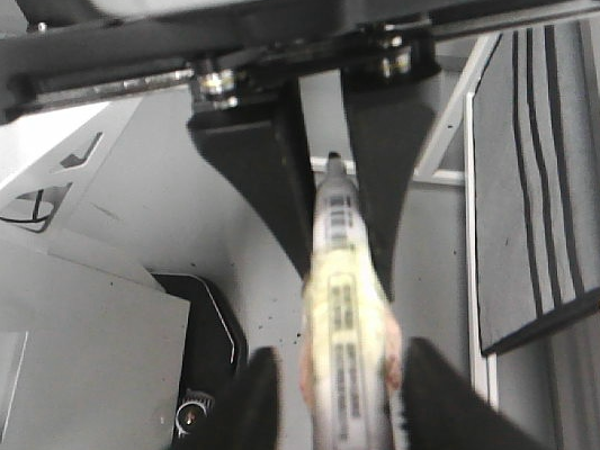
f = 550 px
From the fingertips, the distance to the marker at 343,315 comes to 1.7 cm.
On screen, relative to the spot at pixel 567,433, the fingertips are higher.
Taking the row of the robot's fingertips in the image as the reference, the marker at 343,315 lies above it.
